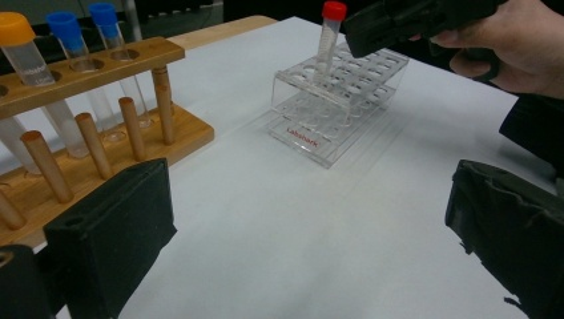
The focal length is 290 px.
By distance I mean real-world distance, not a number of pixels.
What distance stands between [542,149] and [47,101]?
1.475 ft

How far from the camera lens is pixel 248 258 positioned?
20.8cm

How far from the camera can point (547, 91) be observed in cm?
25.2

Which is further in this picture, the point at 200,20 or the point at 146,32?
the point at 200,20

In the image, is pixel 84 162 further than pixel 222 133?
No

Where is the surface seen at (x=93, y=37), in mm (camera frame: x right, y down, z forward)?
(-1158, -752, 1762)

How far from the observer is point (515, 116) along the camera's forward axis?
31.3cm

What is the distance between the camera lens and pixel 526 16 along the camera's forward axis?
0.215 metres

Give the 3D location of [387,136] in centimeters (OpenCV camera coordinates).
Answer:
(12.5, -2.8, 34.1)

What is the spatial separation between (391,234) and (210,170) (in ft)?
0.549

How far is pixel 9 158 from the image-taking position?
250 millimetres

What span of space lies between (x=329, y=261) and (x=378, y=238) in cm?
4.9

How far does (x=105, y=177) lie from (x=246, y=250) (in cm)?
12.4

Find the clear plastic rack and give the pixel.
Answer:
(313,136)

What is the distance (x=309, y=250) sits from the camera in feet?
0.717

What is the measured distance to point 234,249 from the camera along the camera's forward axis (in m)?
0.212

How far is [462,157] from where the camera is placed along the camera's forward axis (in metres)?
0.325

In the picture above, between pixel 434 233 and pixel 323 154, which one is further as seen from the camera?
pixel 323 154
